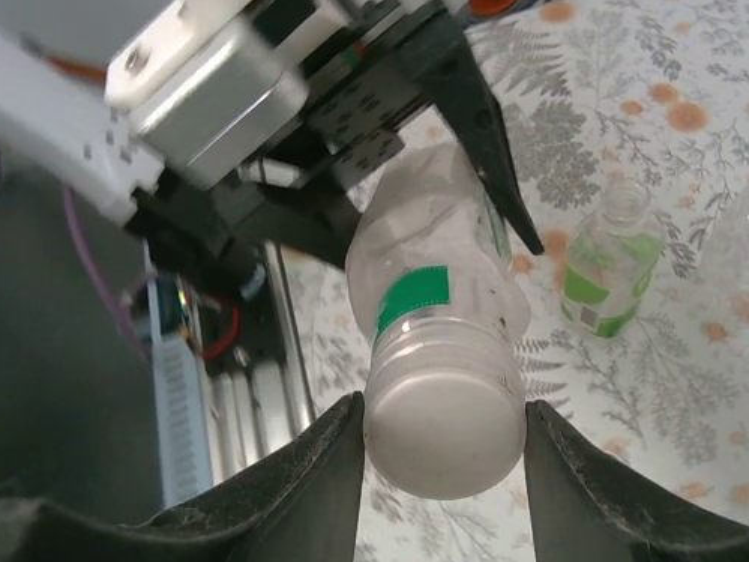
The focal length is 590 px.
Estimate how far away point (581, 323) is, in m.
0.47
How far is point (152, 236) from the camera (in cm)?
43.8
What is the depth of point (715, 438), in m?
0.45
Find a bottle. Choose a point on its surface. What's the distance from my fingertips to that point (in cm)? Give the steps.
Where the fingertips would meet: pixel (444, 409), depth ≈ 14.9 cm
Bottle: pixel (440, 308), depth ≈ 15.6 cm
Forward = object depth - fingertip depth = 15.6 - 14.9 = 0.7 cm
Right of the fingertips ≈ -0.1 cm
Down from the fingertips ≈ -2.5 cm
Straight-line distance = sqrt(forward^2 + right^2 + down^2) = sqrt(0.7^2 + (-0.1)^2 + (-2.5)^2) = 2.6 cm
